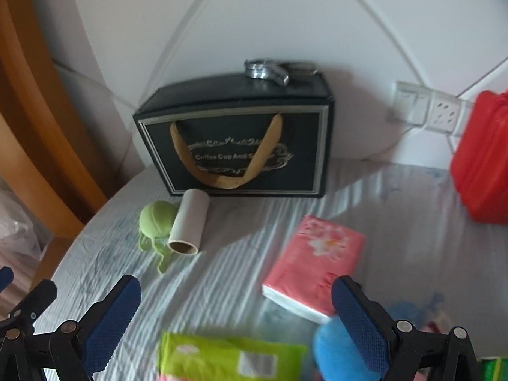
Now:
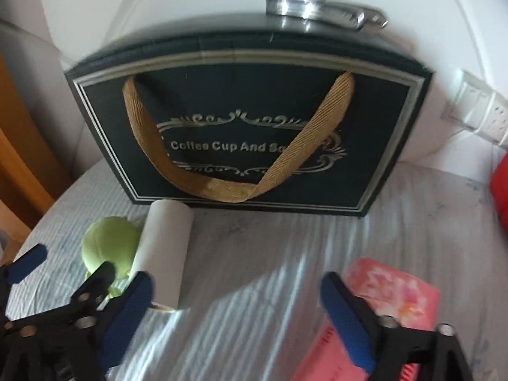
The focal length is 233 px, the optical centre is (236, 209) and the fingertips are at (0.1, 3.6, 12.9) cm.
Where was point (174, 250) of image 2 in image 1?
[197, 219]
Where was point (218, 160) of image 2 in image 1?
[222, 165]
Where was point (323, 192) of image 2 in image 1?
[287, 182]
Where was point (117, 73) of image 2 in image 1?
[165, 119]
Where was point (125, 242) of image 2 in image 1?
[168, 215]
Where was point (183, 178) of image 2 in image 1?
[203, 176]
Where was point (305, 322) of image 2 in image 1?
[275, 258]
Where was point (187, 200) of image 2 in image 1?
[206, 190]
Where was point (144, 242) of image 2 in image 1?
[179, 216]
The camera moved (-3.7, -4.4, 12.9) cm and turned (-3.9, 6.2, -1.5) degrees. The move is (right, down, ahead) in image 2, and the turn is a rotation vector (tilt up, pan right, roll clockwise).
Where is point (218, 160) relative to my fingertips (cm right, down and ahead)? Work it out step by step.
Match in image 1: (222, 165)
Lens distortion: small
Corrected for the turn = (222, 165) rotated by (3.9, -6.2, 1.5) degrees = (197, 147)
Disparity in x = 197 - 218 = -21 px
Pixels from centre = 197 - 236 = -39 px
Depth = (focal length * move right - pixels from centre * move ahead) / disparity = (233 * (-3.7) - (-39) * 12.9) / (-21) = (-862.1 - (-503.1)) / (-21) = -359 / (-21) = 17.1 cm
Right of the camera = (x - centre x) * depth / focal length = (218 - 236) * 17.1 / 233 = -1.3 cm
Down from the camera = (y - centre y) * depth / focal length = (160 - 209) * 17.1 / 233 = -3.6 cm
From the fingertips = (right, down, depth) - fingertips = (-1.3, -3.6, 17.1) - (0.1, 3.6, 12.9) = (-1.4, -7.2, 4.2) cm
Between the fingers? no
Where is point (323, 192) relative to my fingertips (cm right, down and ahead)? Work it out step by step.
Match in image 1: (287, 182)
Lens distortion: small
Corrected for the turn = (287, 182) rotated by (3.9, -6.2, 1.5) degrees = (262, 167)
Disparity in x = 262 - 323 = -61 px
Pixels from centre = 262 - 236 = 26 px
Depth = (focal length * move right - pixels from centre * move ahead) / disparity = (233 * (-3.7) - 26 * 12.9) / (-61) = (-862.1 - 335.4) / (-61) = -1197.5 / (-61) = 19.6 cm
Right of the camera ~ 7.8 cm
Down from the camera ~ -1.4 cm
From the fingertips = (right, down, depth) - fingertips = (7.8, -1.4, 19.6) - (0.1, 3.6, 12.9) = (7.7, -5.0, 6.7) cm
Between the fingers? no
